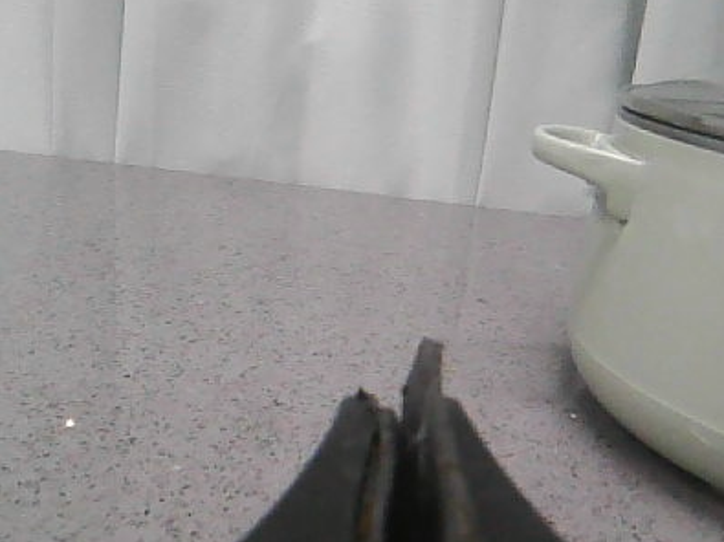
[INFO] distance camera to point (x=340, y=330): 47.5 centimeters
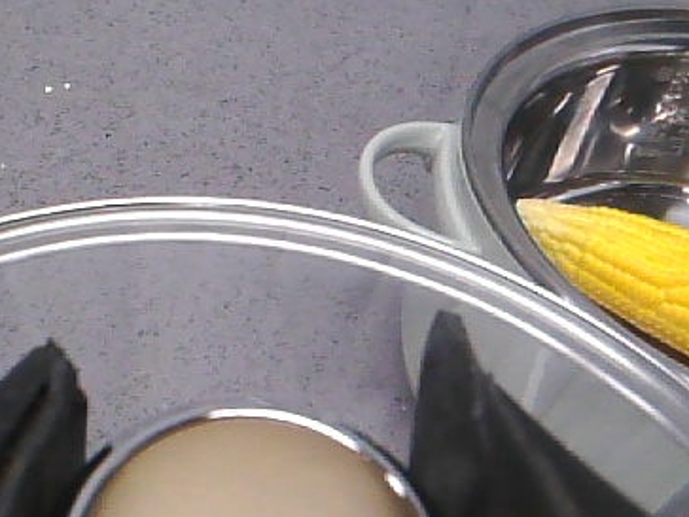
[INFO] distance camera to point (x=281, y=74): 59.4 centimeters
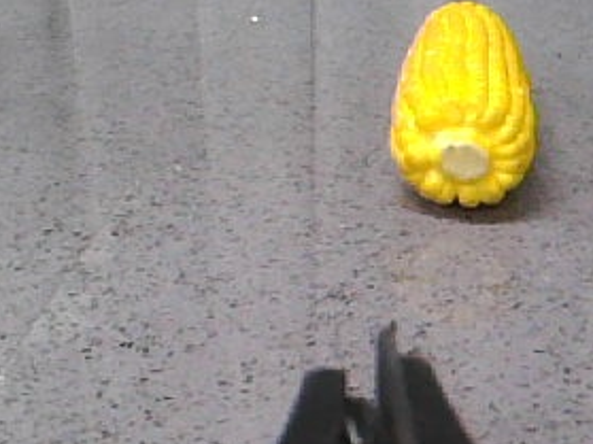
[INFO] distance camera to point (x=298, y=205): 37.4 centimeters
